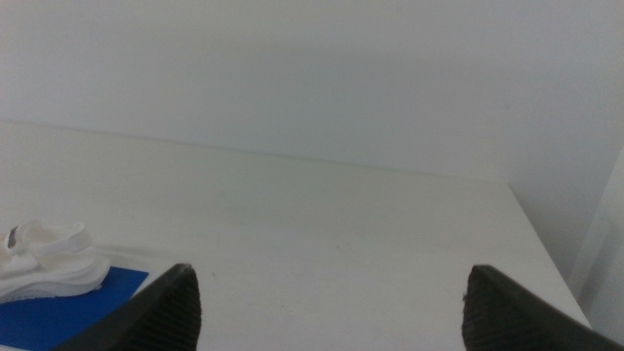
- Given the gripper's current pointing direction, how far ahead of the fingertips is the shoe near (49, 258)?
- 22.2 cm
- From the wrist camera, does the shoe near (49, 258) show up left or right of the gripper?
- left
